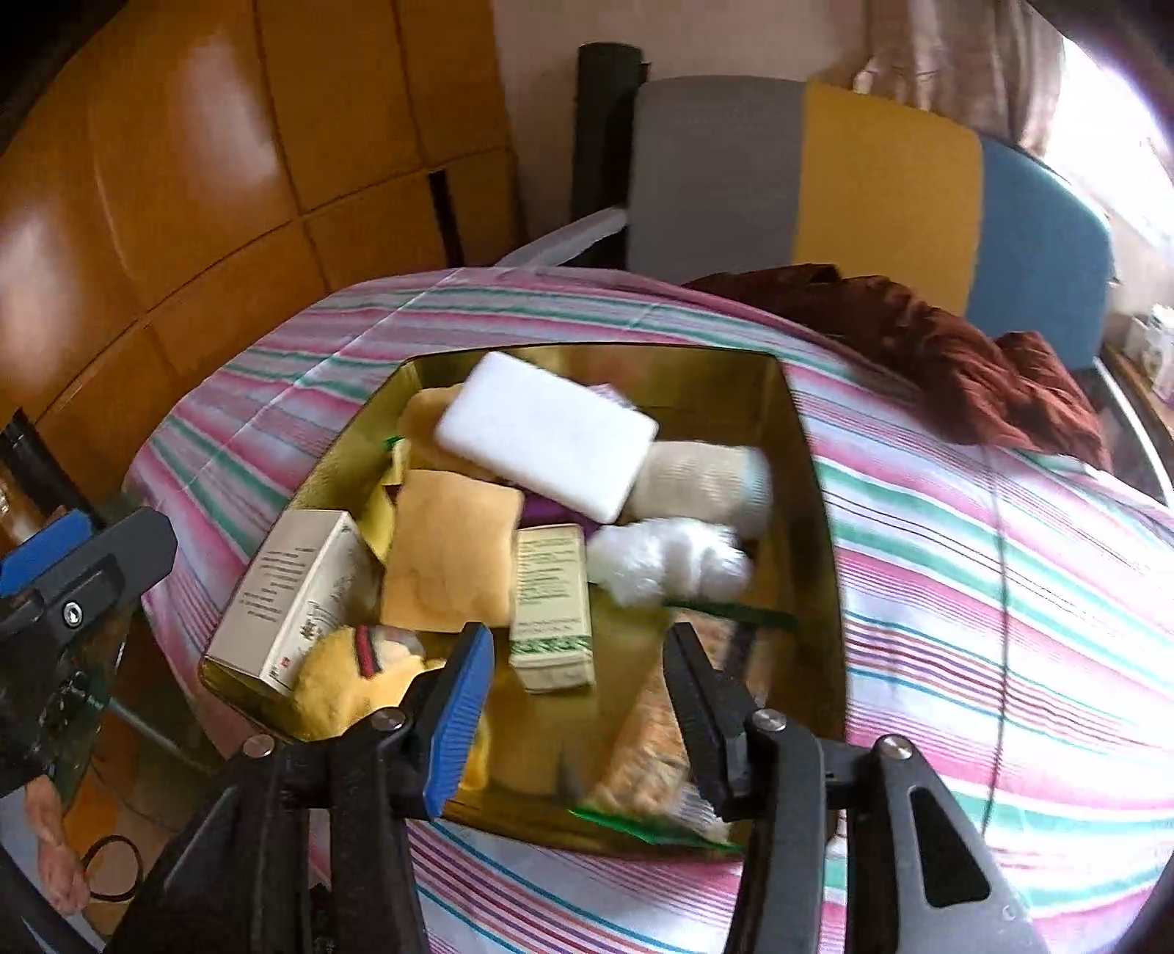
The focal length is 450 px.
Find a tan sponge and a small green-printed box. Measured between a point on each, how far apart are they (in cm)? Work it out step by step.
Tan sponge: at (447, 557), depth ≈ 18.0 cm
Small green-printed box: at (551, 602), depth ≈ 17.7 cm
Offset across the image ≈ 4.6 cm
Depth offset = 18.0 − 17.7 = 0.3 cm
Straight-line distance = √(offset across the image² + depth offset²) = √(4.6² + 0.3²) = 4.6 cm
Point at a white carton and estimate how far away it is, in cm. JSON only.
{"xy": [289, 595], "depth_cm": 17.0}
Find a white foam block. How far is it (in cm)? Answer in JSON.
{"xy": [547, 440], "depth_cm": 20.9}
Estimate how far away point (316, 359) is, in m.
0.456
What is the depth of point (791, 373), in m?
0.341
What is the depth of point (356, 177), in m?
0.644
